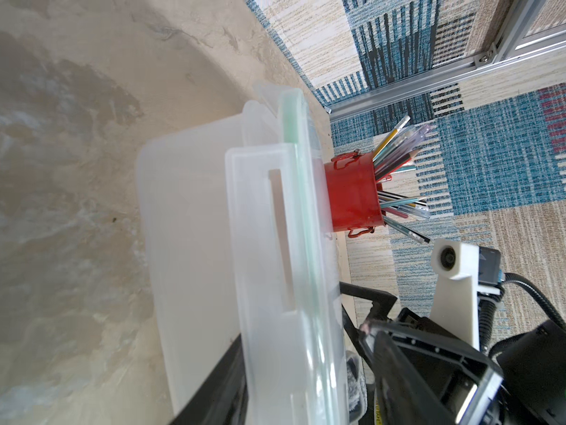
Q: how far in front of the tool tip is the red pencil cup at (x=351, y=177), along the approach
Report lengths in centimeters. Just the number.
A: 20.2
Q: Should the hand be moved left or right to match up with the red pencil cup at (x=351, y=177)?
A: right
